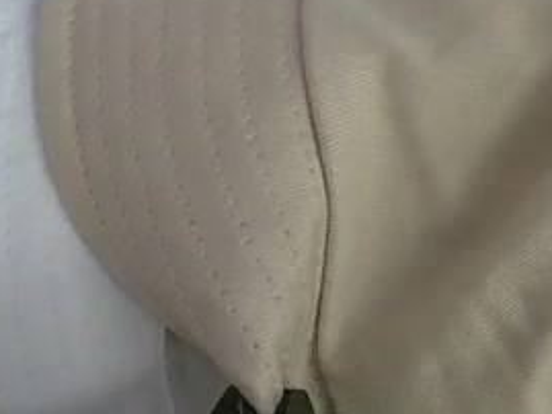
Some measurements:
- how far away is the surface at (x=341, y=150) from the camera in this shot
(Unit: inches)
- 6.0 inches
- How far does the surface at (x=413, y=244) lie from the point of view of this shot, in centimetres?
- 15.7 centimetres
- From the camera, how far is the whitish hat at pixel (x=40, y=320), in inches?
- 5.8 inches
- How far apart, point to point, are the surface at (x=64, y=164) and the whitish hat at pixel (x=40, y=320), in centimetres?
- 3.0 centimetres
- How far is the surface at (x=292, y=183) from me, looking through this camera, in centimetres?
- 14.8 centimetres
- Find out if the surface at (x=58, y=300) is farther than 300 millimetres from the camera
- no
